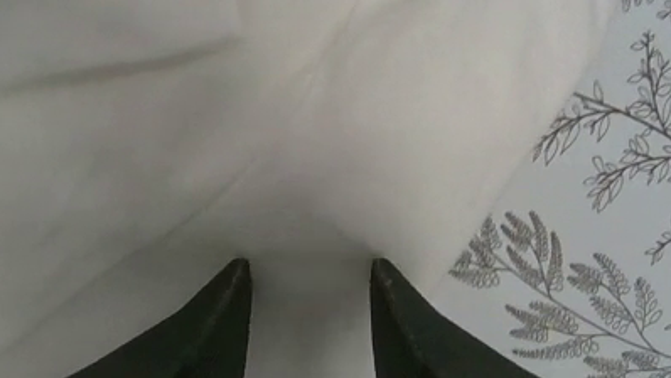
How far should I advance the hand so its fingertips are level with the white cloth at column 120, row 34 (meters)? -> 0.023
how far left or right do the fingers have to go to be in line with the white cloth at column 120, row 34
Report lengths in meters. -> left 0.036
